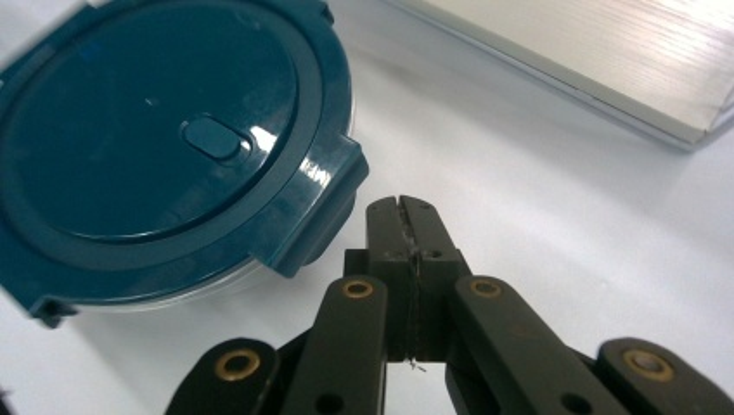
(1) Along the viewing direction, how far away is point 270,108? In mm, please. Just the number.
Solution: 135
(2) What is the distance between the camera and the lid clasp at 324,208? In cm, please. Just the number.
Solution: 12.6
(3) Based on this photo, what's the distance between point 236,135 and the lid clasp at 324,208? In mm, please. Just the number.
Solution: 40
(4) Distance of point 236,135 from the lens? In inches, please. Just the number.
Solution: 5.1
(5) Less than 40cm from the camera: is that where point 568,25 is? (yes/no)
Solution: Yes
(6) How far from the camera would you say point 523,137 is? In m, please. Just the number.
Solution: 0.202
